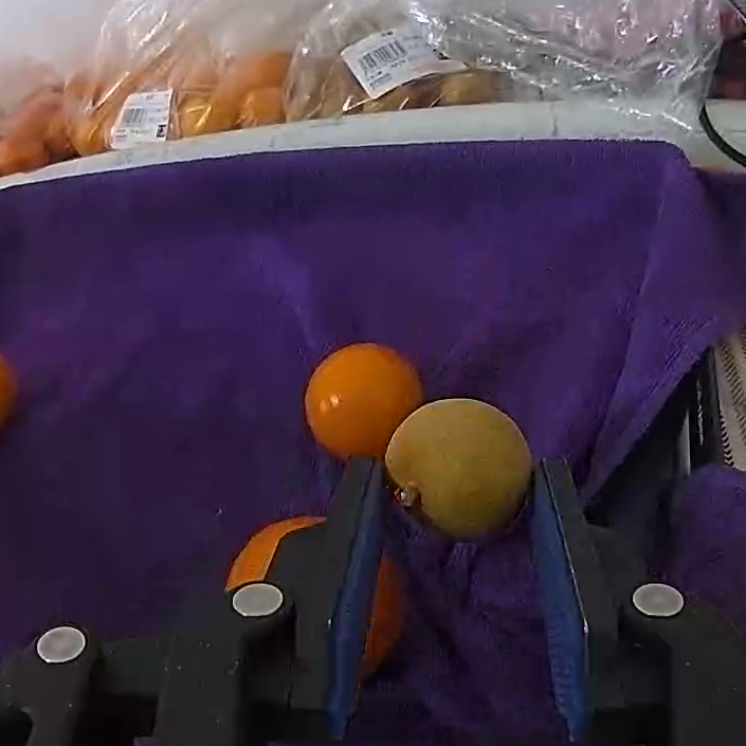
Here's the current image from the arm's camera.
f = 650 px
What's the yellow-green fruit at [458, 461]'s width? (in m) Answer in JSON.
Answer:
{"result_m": 0.026}
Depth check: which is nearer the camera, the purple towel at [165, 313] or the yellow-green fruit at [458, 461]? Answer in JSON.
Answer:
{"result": "yellow-green fruit"}
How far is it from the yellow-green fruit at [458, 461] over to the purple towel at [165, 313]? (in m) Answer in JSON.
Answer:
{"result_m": 0.174}
